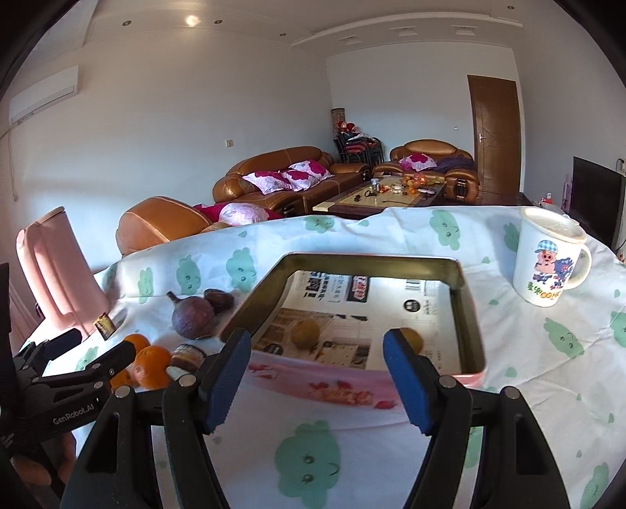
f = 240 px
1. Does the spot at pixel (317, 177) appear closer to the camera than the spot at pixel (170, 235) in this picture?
No.
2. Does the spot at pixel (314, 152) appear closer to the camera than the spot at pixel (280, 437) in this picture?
No.
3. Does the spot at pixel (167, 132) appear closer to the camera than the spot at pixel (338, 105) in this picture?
Yes.
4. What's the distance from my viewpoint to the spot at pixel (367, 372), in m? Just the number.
0.13
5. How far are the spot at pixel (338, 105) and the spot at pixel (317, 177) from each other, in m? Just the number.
2.34
